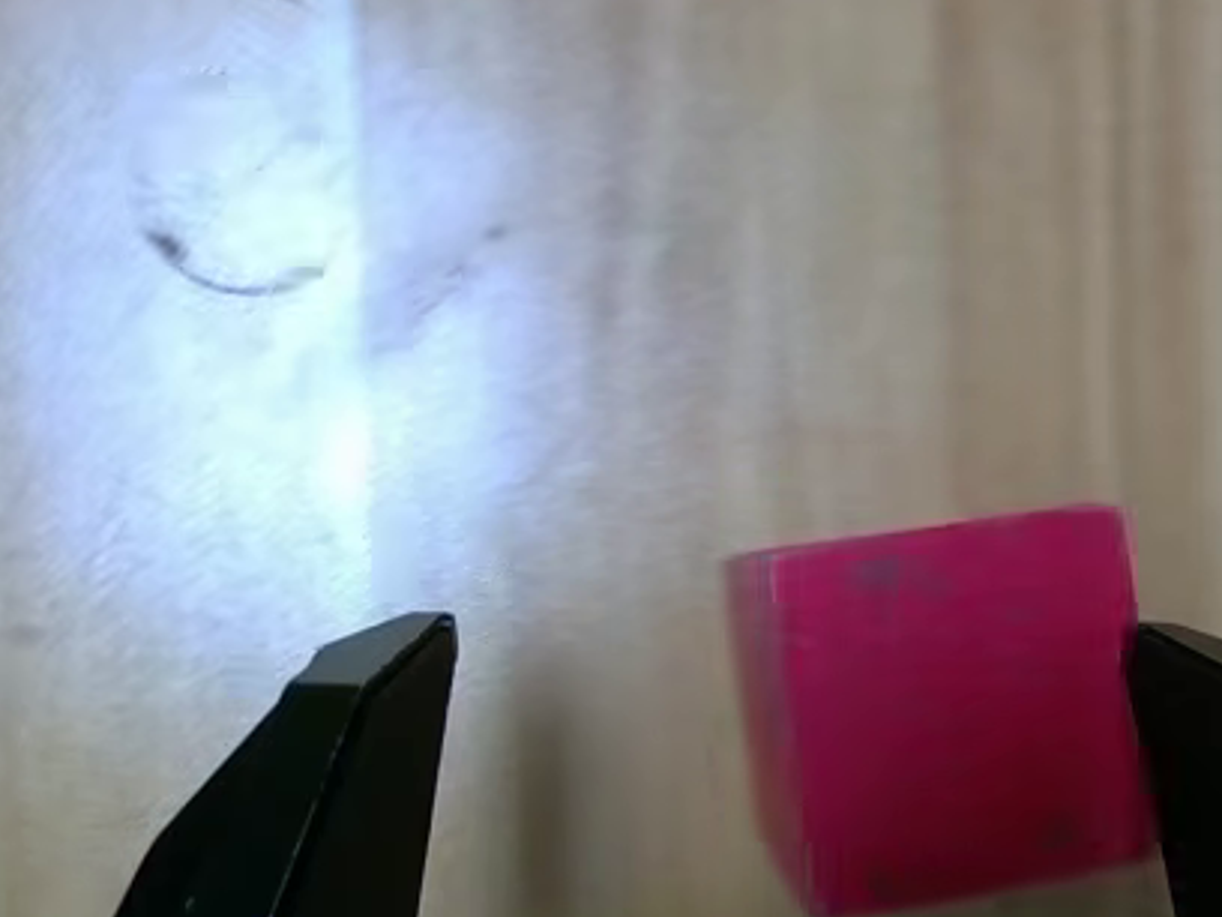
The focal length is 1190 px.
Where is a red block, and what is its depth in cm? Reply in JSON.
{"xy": [947, 696], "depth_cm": 12.0}
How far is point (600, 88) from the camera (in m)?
0.165
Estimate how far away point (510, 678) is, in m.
0.161
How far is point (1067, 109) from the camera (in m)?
0.170
